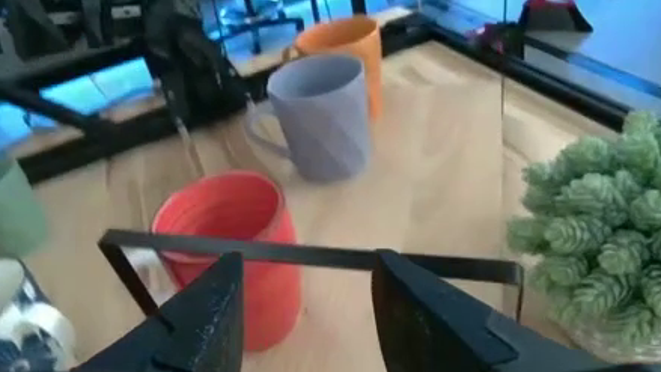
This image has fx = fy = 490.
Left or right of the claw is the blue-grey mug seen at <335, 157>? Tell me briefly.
My answer: right.

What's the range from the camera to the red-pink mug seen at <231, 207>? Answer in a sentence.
The depth is 331 mm.

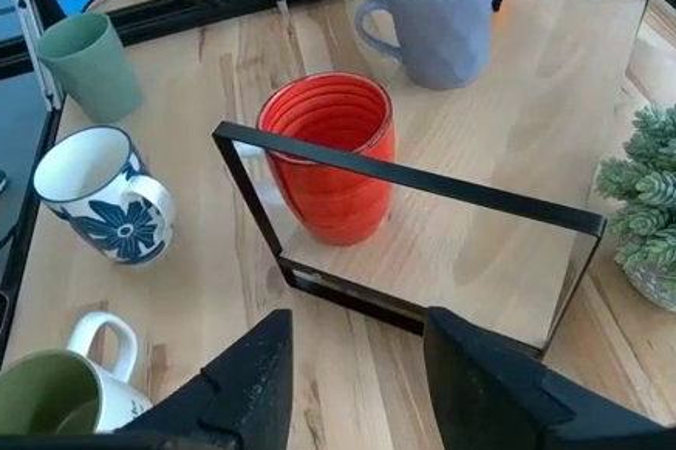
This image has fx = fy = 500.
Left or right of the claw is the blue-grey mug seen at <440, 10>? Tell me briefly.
My answer: right.

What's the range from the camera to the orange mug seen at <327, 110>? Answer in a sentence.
The depth is 349 mm.

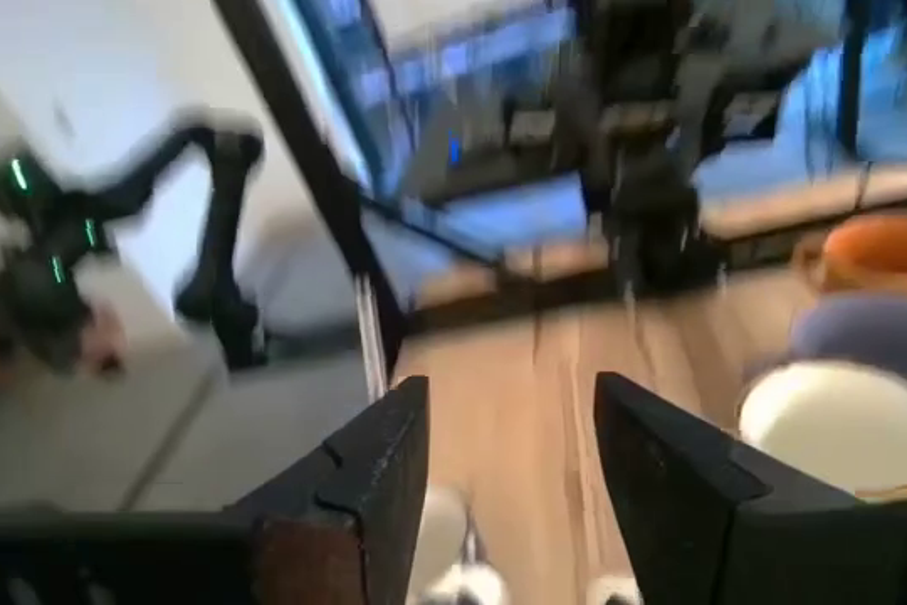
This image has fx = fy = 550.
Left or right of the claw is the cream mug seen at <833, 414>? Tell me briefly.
My answer: right.

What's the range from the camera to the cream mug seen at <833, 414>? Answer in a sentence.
The depth is 293 mm.

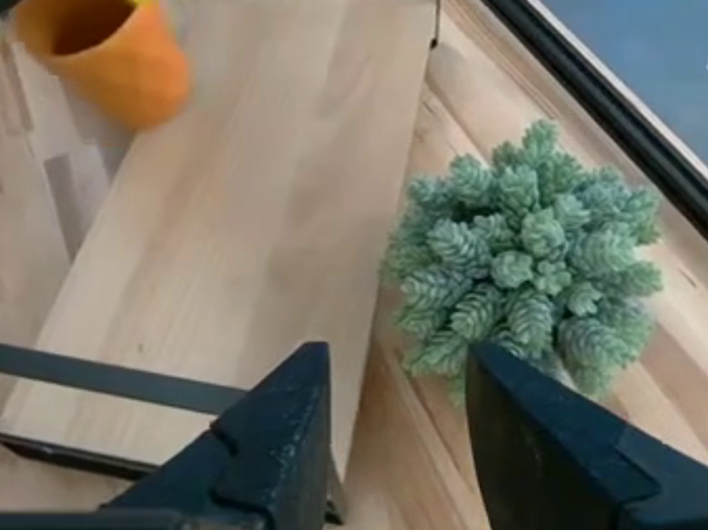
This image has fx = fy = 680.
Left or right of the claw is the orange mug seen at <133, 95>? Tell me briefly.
My answer: left.

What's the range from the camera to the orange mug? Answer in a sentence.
The depth is 457 mm.

